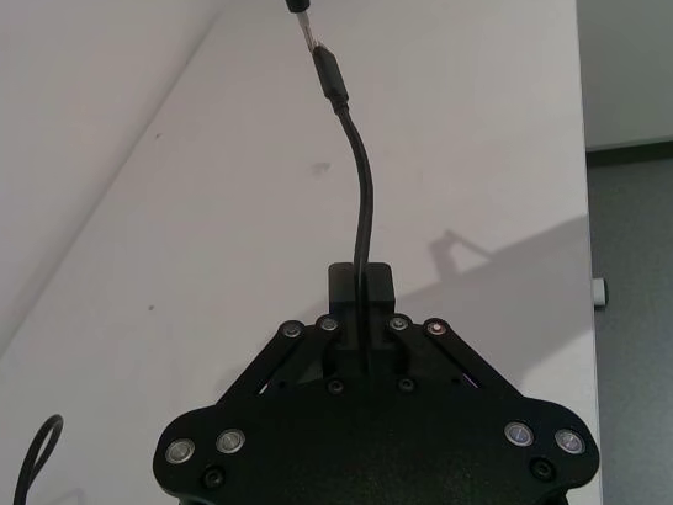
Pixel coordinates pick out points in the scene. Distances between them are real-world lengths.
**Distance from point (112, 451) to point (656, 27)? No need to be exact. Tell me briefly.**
Straight-line distance, point (656, 27) to point (112, 451): 105cm.

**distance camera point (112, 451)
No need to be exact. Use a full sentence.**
Point (112, 451) sits 35cm from the camera.

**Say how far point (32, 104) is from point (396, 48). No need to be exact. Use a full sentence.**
Taking depth into account, point (32, 104) and point (396, 48) are 42cm apart.

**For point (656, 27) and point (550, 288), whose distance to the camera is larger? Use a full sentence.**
Ranking point (656, 27) and point (550, 288) by depth, the farther comes out as point (656, 27).

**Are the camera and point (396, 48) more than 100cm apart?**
No

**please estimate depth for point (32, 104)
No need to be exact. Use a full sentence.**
The distance between the camera and point (32, 104) comes out to 55cm.

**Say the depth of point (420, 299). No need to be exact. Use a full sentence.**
Relative to the camera, point (420, 299) sits at a depth of 32cm.

